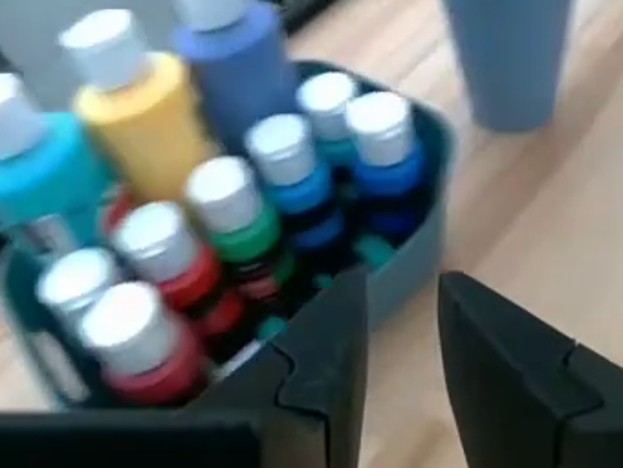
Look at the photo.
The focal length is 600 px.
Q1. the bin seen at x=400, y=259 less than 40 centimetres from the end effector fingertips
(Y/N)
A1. Y

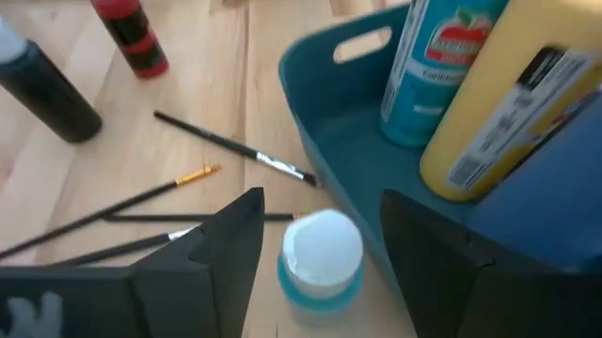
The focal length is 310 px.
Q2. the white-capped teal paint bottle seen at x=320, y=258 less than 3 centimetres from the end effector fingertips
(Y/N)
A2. Y

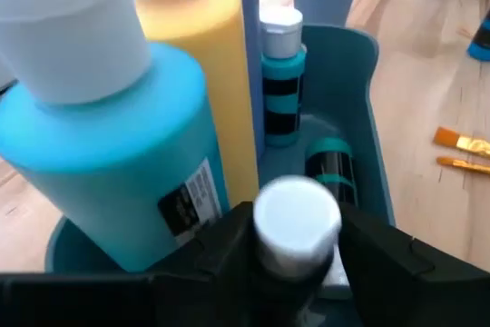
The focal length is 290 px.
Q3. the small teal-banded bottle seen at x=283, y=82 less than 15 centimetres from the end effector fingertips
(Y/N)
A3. Y

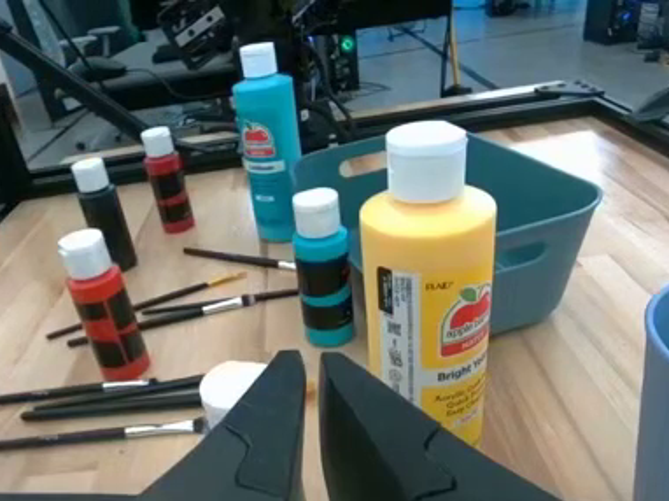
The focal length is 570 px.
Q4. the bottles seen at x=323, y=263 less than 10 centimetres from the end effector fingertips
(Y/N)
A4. N

